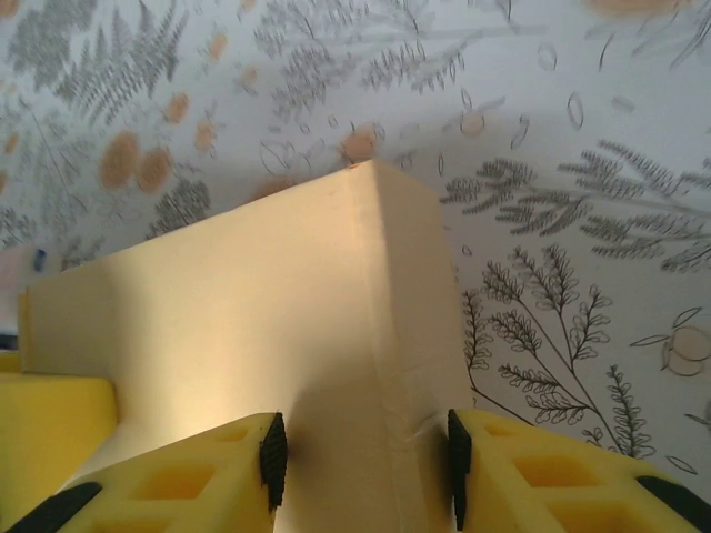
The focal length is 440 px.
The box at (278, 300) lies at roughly 99 millimetres from the camera.
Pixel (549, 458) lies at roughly 71 millimetres from the camera.
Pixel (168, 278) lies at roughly 119 millimetres from the camera.
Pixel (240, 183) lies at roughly 218 millimetres from the camera.
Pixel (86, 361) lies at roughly 137 millimetres from the camera.
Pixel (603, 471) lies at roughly 64 millimetres from the camera.
